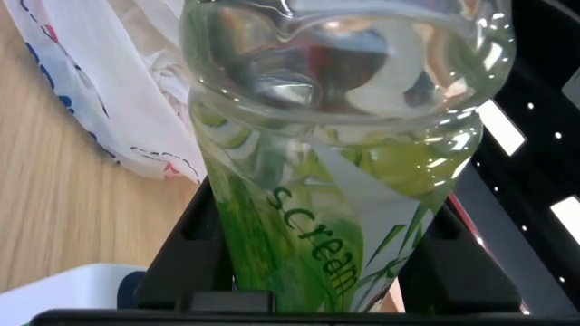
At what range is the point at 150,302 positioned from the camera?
0.206ft

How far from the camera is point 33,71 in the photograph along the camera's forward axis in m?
0.194

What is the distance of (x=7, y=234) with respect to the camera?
142 mm

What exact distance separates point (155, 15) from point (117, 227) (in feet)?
0.991

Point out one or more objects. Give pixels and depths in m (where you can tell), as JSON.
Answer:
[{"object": "bottle", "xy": [344, 154]}, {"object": "scanner", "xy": [63, 294], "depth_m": 0.109}]

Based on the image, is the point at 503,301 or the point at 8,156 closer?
the point at 503,301

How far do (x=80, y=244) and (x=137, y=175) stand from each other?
0.283ft

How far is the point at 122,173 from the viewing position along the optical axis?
0.235 meters

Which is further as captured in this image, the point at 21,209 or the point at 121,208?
the point at 121,208

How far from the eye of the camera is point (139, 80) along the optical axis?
215 mm

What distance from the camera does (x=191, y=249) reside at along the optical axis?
0.076 metres

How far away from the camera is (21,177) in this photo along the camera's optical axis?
0.159 metres

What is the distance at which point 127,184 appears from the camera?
0.234m

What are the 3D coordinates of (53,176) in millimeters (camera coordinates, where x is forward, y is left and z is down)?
(177, 143, 9)

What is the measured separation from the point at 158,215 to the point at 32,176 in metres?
0.103

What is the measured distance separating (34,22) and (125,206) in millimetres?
136

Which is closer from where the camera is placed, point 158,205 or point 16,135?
point 16,135

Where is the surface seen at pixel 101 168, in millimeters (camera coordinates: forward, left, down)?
(216, 138, 5)
